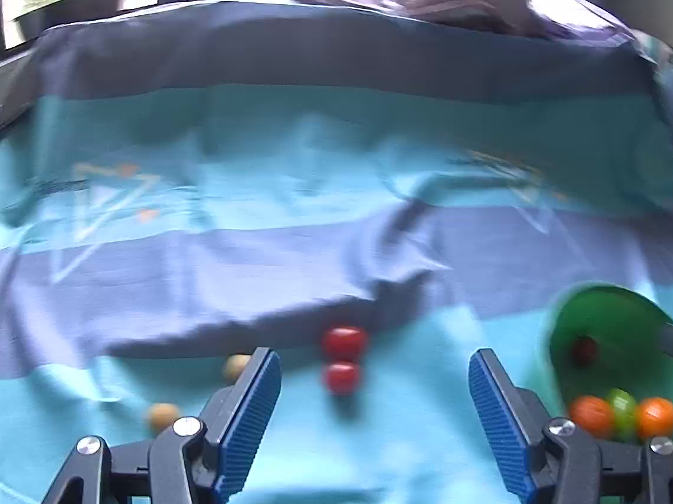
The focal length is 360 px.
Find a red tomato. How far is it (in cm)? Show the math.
Pixel: (343, 342)
Edge pixels: (322, 343), (366, 343)
Size in the image = 366 − 322 = 44 px
Actual size ≈ 3.4 cm
Distance from the camera = focal length × actual size / size in the image = 360 × 3.4 / 44 = 27.8 cm
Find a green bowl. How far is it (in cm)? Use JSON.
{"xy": [619, 318], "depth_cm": 29.4}
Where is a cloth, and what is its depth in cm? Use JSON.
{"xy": [211, 181], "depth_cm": 40.0}
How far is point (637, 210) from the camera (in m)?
0.555
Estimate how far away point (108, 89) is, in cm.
36.7
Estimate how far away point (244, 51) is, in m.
0.433
